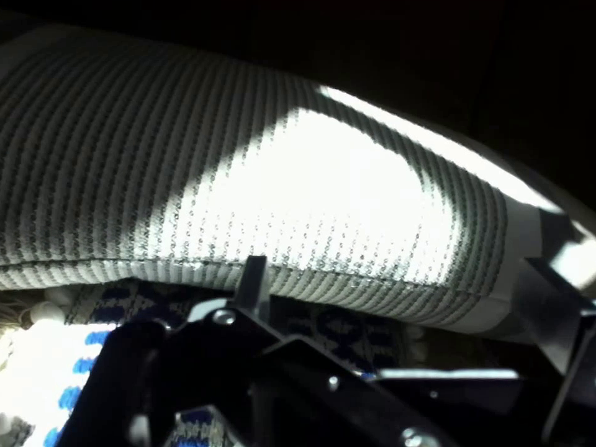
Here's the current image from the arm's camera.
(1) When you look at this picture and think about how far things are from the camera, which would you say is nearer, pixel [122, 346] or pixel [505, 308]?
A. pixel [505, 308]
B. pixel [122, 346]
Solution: B
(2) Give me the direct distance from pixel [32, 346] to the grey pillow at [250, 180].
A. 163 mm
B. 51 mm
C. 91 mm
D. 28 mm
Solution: A
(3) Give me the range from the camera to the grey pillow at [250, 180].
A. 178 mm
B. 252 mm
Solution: B
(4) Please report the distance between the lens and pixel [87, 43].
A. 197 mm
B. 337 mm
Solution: B
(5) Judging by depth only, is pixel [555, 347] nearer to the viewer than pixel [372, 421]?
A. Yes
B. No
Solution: B
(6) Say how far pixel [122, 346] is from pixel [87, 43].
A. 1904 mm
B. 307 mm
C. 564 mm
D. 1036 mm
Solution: B
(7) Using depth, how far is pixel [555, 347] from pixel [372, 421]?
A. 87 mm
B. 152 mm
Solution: A
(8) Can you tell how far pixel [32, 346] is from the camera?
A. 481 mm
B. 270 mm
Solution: B
